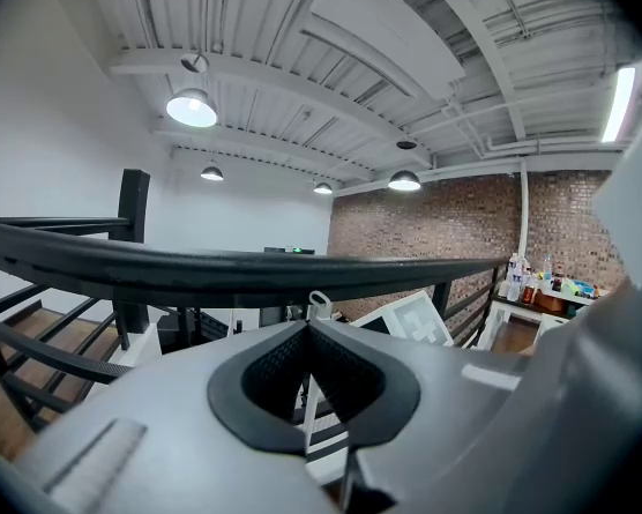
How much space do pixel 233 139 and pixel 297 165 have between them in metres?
2.428

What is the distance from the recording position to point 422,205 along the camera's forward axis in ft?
11.653

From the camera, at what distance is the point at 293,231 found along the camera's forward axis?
5764mm

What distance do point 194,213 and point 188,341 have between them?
11.286 feet

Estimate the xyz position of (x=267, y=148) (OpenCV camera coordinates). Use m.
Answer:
(-1.139, -2.353, 3.230)

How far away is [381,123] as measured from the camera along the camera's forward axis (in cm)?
224.7

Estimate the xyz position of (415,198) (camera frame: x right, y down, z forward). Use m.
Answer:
(2.205, -1.319, 3.684)

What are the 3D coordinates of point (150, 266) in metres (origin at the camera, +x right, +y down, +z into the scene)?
(-0.204, 0.017, 0.156)

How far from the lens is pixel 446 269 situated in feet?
1.699

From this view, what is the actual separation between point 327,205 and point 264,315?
4.712 metres

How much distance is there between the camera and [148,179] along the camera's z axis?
2.677 ft

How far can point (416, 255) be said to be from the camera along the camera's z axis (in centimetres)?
372.2

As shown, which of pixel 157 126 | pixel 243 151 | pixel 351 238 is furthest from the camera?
pixel 351 238

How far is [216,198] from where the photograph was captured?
4279mm

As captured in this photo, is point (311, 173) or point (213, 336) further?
point (311, 173)

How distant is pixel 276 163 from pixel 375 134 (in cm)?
353.6

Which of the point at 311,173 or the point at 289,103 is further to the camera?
the point at 311,173

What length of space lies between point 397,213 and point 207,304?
458.7 centimetres

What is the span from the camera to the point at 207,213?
13.909ft

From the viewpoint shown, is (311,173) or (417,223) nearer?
(417,223)

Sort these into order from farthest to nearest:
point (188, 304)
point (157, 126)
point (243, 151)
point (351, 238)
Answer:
point (351, 238), point (243, 151), point (157, 126), point (188, 304)

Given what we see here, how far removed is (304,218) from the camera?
5857 mm

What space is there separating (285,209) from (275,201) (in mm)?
437
